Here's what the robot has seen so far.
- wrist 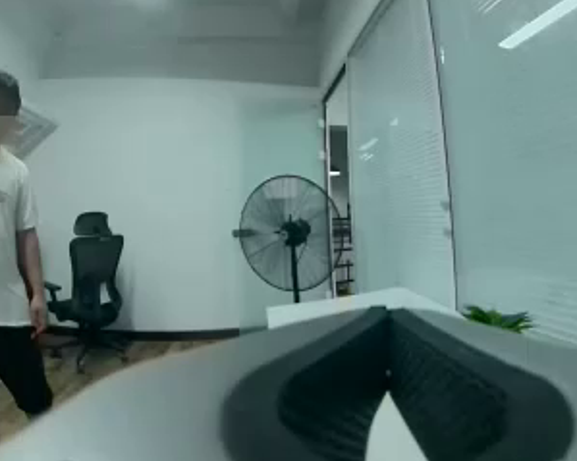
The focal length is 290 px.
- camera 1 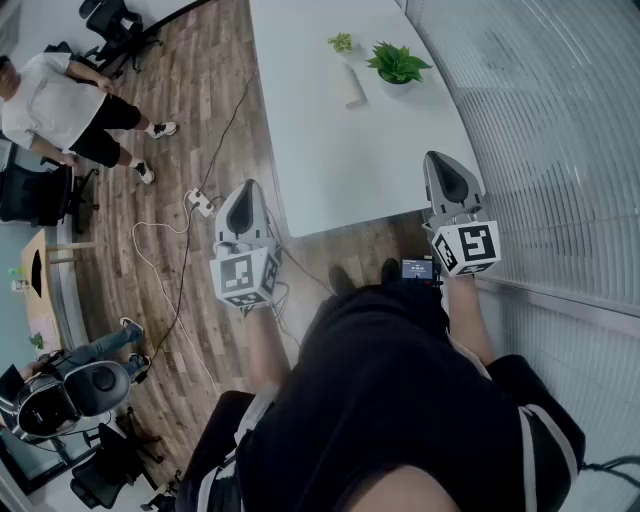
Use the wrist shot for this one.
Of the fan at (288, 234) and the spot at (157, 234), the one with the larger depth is the spot at (157, 234).
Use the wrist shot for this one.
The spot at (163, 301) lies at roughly 279 centimeters from the camera.
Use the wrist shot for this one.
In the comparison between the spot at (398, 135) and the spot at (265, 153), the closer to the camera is the spot at (398, 135).
